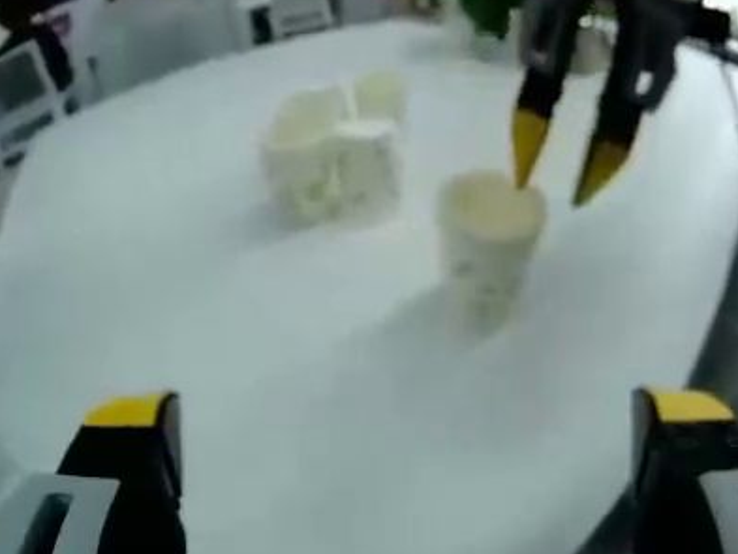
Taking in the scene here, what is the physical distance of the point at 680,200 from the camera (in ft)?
1.192

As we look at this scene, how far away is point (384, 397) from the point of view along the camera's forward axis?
0.244 m

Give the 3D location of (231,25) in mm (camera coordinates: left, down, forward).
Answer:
(409, -697, 928)

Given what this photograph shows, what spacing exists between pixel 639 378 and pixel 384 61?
801 mm

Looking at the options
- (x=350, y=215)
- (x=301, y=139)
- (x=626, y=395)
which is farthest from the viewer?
(x=350, y=215)

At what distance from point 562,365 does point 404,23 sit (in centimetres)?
129.8

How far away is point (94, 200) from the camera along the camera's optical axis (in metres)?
0.446

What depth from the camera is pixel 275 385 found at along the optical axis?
0.254 metres

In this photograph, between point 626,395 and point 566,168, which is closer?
point 626,395

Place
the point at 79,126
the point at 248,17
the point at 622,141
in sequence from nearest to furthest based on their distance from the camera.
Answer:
the point at 622,141
the point at 79,126
the point at 248,17

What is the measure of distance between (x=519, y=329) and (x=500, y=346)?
0.022 metres

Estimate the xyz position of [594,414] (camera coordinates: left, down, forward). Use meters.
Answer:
(-0.140, 0.092, 0.216)

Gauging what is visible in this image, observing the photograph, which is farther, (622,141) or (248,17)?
(248,17)

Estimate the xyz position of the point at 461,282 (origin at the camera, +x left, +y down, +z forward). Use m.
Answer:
(-0.058, 0.004, 0.249)

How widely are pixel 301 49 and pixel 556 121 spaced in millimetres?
728

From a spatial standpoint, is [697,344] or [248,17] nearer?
[697,344]

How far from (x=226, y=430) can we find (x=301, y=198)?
8.28 inches

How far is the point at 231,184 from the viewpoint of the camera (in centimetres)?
43.9

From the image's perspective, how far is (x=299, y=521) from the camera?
0.190 m

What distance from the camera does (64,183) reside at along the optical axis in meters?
0.499

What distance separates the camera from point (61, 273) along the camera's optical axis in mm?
345

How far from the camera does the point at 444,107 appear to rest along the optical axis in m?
0.560

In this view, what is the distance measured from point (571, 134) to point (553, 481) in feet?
1.551
